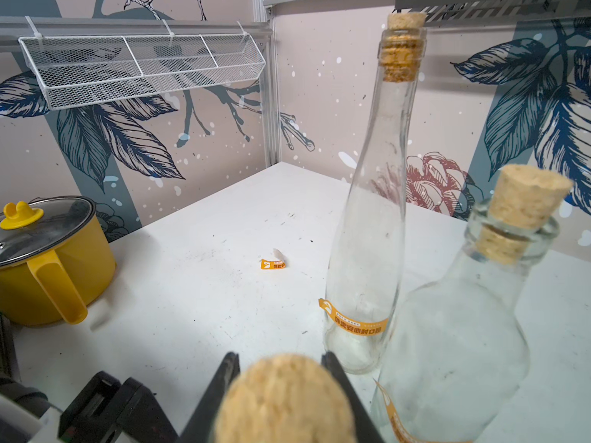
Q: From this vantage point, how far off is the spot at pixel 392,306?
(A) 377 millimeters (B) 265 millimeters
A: (B)
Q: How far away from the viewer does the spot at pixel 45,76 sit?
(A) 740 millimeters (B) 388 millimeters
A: (B)
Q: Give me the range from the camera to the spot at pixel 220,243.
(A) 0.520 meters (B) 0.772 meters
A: (A)
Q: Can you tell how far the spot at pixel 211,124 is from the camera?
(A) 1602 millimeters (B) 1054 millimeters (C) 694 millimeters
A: (C)
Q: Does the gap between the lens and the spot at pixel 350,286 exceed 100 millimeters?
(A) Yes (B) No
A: (A)
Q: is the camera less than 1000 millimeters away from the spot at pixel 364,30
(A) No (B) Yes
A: (B)
